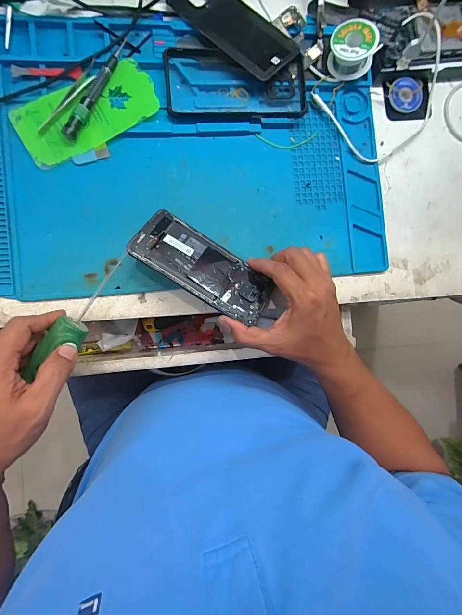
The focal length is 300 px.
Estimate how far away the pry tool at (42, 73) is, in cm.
33.9
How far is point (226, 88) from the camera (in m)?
0.354
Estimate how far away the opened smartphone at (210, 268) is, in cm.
34.2
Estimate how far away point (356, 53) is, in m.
0.351
